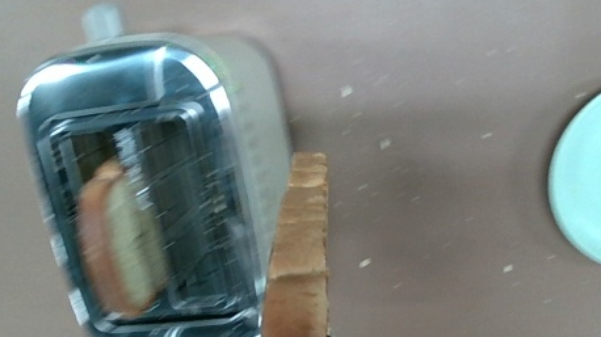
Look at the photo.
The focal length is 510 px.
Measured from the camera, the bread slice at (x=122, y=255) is 33.3 cm away.
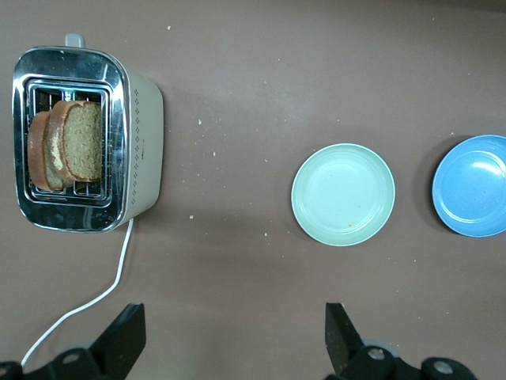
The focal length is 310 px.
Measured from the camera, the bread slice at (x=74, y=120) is 38.1 cm away.
